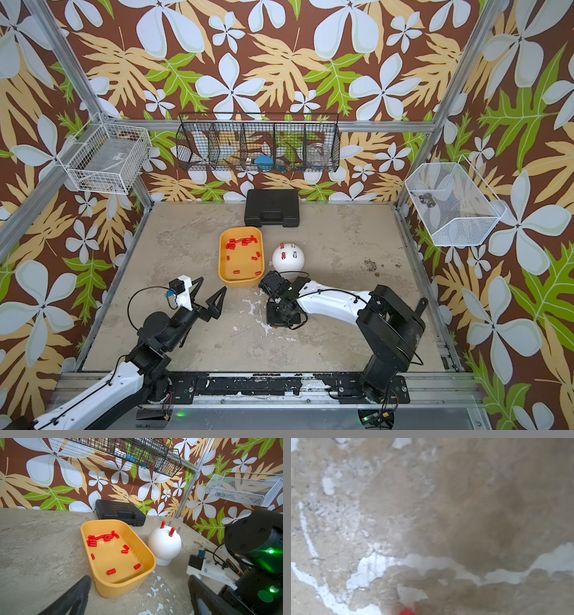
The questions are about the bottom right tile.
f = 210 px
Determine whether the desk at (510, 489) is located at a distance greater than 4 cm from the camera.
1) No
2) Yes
2
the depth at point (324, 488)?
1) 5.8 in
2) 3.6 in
2
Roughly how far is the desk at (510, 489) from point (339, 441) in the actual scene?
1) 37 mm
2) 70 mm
2
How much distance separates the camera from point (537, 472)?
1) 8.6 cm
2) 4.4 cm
1
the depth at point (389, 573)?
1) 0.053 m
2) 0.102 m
2
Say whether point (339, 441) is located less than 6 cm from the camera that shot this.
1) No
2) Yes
1
